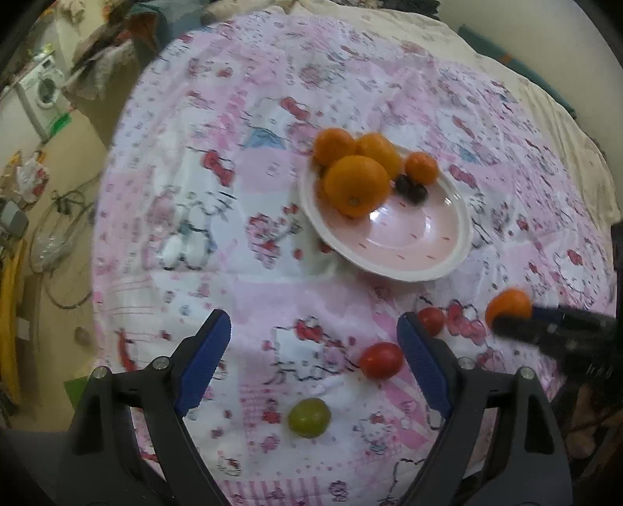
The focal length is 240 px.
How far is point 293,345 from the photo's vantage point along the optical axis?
0.176 metres

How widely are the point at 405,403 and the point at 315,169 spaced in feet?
0.800

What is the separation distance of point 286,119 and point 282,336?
0.877 ft

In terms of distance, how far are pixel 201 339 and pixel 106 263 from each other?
23.3cm

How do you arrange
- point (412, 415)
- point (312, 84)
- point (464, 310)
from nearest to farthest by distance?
point (412, 415) < point (464, 310) < point (312, 84)

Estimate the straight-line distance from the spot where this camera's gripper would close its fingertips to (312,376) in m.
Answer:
0.075

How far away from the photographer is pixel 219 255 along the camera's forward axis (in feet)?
0.613

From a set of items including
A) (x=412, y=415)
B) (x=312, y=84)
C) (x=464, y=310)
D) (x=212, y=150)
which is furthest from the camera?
(x=312, y=84)

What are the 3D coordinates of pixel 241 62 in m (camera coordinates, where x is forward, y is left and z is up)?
(0.329, 0.131, 0.348)

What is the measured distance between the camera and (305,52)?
37.5 cm

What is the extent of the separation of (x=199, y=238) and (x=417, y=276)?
0.618 feet

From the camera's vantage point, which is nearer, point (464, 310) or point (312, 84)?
point (464, 310)

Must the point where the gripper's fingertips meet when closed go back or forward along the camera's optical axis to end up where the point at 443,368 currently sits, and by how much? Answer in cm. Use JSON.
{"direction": "back", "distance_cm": 6.4}

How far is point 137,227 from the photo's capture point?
0.199 metres

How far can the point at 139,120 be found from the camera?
0.244 m

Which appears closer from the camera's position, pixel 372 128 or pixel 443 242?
pixel 443 242

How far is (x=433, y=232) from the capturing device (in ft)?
0.818

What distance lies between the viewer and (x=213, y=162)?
22.4 centimetres

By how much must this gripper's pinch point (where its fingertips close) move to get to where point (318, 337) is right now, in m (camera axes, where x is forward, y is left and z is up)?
(0.054, -0.005, -0.036)

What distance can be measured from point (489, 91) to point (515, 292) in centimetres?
78.9

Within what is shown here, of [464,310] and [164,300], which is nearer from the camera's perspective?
[164,300]

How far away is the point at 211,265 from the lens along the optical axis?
18.2 centimetres

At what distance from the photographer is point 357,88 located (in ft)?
1.139

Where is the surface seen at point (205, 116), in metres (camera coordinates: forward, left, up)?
(0.256, 0.140, 0.175)

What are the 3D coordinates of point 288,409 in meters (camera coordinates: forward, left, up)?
(0.153, 0.018, -0.121)

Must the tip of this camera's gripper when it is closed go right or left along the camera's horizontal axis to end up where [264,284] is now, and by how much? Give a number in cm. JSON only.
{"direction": "left", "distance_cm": 4.0}

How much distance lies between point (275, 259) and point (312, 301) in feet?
0.160
